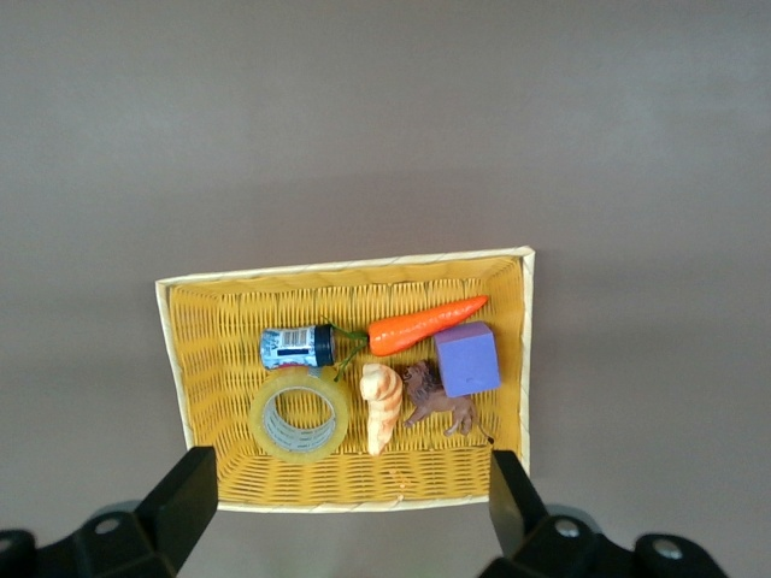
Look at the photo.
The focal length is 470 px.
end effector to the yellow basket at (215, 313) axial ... 15.0 inches
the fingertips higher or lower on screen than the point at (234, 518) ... higher
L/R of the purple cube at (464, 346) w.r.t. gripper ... right
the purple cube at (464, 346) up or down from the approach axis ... down
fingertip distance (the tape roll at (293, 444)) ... 16.1 inches
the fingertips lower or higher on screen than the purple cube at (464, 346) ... lower
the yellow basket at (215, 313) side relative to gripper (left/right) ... left
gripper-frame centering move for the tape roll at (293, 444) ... left 3.8 inches and down 6.4 inches
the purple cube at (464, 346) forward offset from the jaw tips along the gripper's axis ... 12.9 inches
